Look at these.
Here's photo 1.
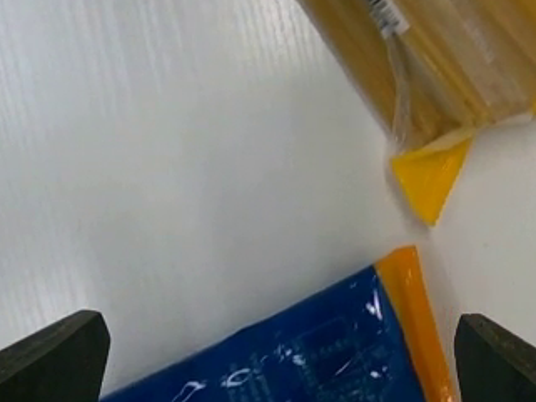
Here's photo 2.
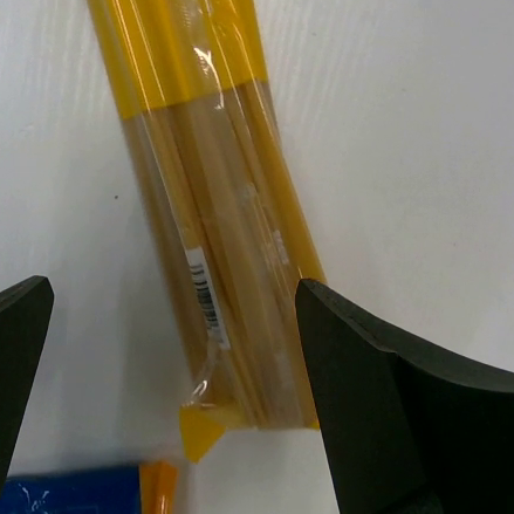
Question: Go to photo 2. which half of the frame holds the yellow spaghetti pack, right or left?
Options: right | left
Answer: left

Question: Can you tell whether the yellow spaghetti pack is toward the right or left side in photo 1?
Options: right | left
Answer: right

